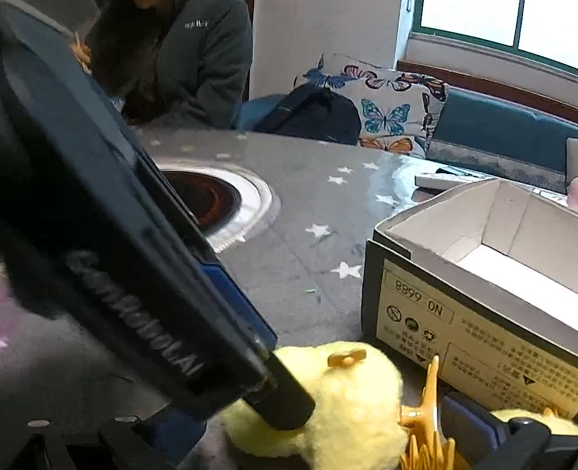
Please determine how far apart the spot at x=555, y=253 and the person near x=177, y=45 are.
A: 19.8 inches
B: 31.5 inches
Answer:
B: 31.5 inches
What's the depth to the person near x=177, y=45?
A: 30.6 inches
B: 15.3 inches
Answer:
A: 30.6 inches
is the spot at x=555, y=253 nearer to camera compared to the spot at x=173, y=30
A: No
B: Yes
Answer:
B: Yes
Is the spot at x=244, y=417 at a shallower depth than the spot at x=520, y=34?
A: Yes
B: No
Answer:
A: Yes
